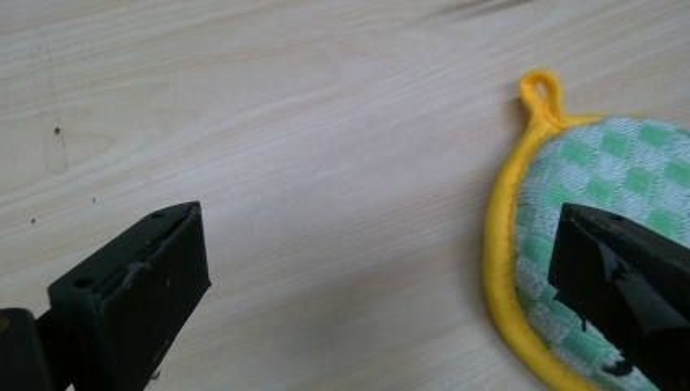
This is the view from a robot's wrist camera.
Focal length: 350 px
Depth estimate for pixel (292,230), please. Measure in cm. The depth is 15.7 cm.
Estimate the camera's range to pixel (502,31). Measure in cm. Depth: 19.0 cm.
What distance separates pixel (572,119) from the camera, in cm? That's 15.6 cm.
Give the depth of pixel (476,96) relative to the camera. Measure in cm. It's 17.8 cm away.
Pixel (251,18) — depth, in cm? 19.1 cm.
